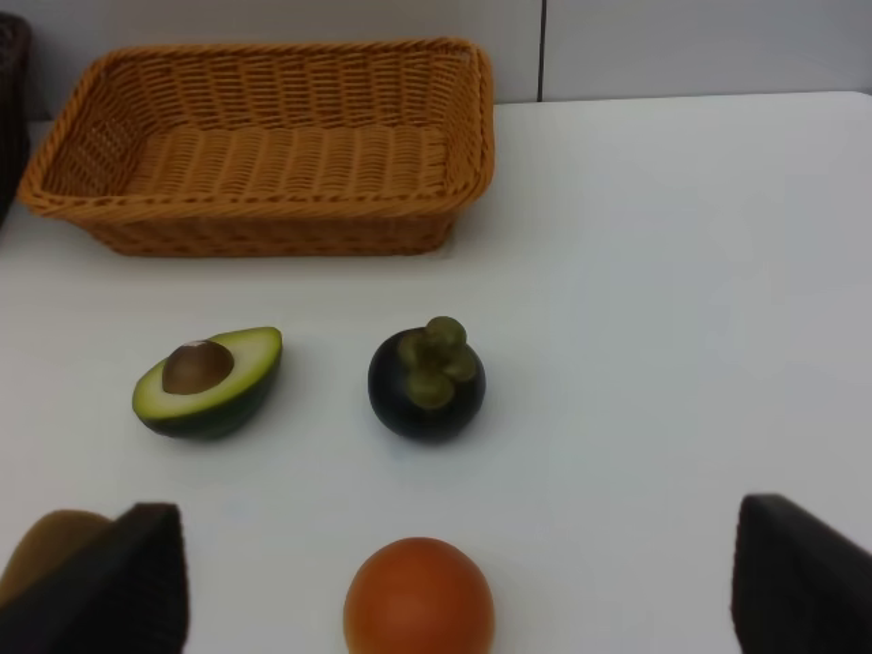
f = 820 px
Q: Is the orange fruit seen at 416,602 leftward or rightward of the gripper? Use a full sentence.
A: In the photo, the orange fruit seen at 416,602 is found to the left of the gripper.
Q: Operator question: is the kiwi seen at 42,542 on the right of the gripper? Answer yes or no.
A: no
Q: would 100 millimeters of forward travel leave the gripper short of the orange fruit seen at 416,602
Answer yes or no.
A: yes
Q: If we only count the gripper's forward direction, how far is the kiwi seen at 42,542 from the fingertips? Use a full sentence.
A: Projected onto the approach axis, the distance from the fingertips to the kiwi seen at 42,542 comes to 20.7 centimeters.
